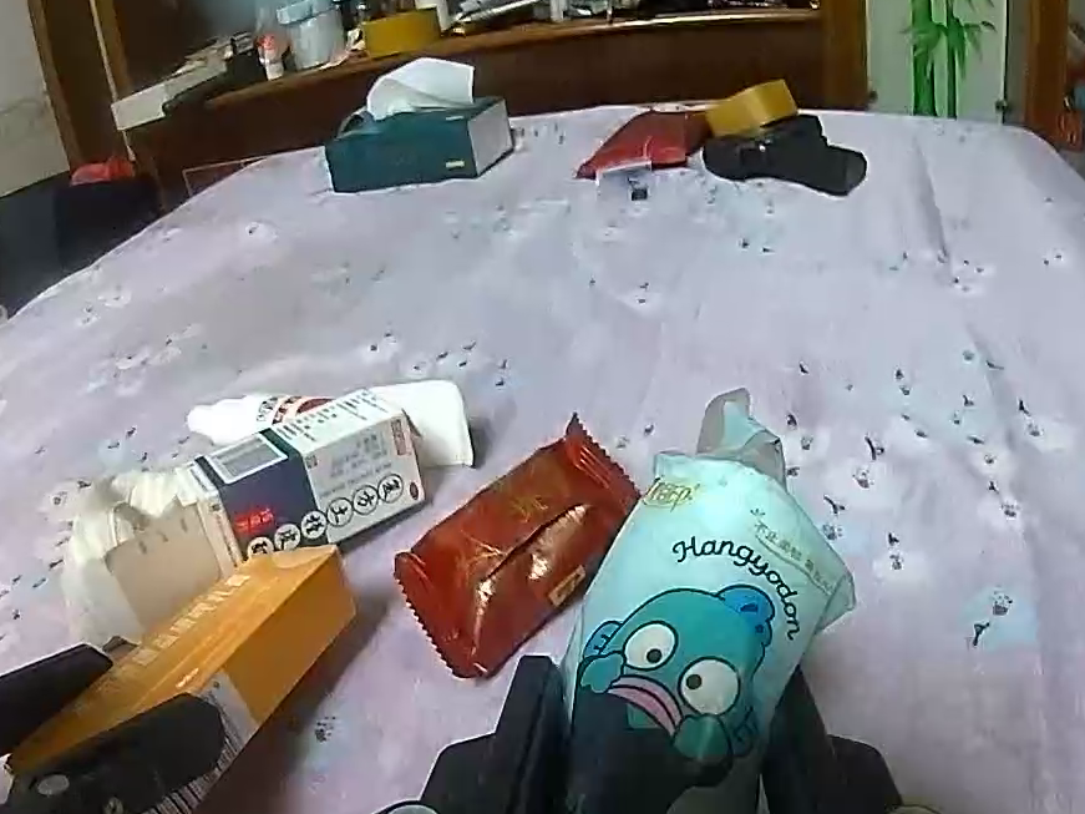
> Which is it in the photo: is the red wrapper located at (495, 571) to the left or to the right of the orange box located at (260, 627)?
right
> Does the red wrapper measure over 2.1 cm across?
yes
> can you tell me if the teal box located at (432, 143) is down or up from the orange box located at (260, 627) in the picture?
up
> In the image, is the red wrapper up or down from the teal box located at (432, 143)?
down
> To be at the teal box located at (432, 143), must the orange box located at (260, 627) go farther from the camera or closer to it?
farther
